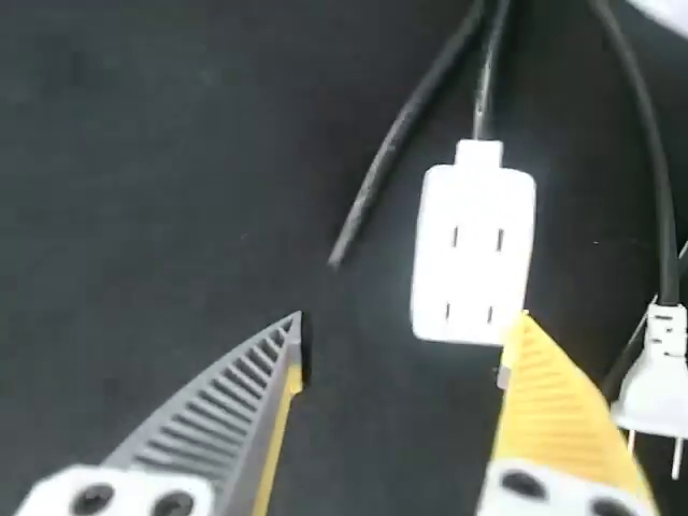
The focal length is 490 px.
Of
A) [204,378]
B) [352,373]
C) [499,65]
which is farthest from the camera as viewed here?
[352,373]

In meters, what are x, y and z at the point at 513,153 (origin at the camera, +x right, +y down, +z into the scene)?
(0.055, -0.030, 0.148)

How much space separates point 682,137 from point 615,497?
11.9 centimetres

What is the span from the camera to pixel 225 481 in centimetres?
7.6

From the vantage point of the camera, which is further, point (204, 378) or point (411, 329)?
point (411, 329)

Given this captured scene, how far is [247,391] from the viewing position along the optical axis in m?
0.098

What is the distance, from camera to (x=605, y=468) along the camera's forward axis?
0.077m

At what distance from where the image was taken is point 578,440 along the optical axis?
0.083m

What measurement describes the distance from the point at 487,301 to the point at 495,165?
0.038 m

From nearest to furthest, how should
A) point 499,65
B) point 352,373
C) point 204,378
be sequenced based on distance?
point 204,378, point 499,65, point 352,373

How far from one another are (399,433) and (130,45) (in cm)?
15.4

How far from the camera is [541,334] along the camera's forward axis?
4.41 inches

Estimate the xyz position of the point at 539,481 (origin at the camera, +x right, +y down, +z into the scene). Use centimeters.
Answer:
(3.1, 3.4, 7.4)

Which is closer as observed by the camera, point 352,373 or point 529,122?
point 529,122

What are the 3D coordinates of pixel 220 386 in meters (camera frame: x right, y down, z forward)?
(-0.022, 0.027, 0.099)

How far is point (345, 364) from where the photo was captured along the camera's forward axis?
0.547 feet

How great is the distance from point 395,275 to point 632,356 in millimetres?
79

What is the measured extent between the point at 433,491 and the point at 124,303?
127 mm

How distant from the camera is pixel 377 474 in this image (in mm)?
174

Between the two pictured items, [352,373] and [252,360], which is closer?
[252,360]

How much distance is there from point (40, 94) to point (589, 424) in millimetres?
176

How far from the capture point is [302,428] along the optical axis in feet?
0.566

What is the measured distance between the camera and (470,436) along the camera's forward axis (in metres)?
0.168
